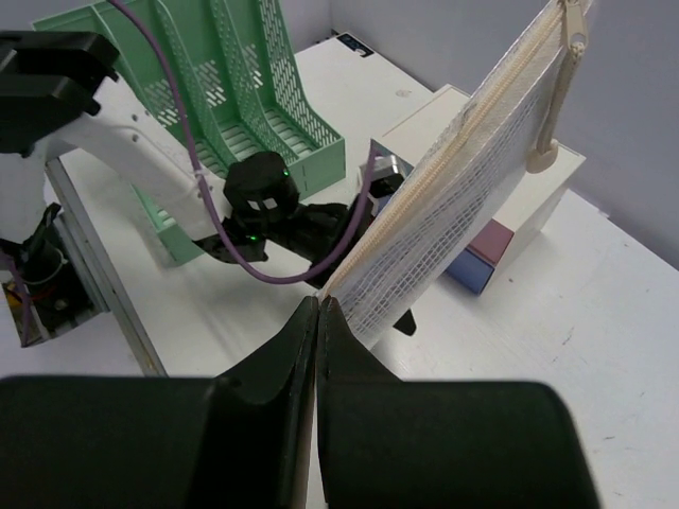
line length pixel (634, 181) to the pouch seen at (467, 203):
642 mm
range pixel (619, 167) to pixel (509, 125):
639 mm
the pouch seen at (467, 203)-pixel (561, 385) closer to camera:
the pouch seen at (467, 203)
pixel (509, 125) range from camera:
143 mm
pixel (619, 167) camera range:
646 mm
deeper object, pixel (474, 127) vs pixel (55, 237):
pixel (55, 237)
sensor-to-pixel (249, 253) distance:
497 mm
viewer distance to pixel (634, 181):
638 mm
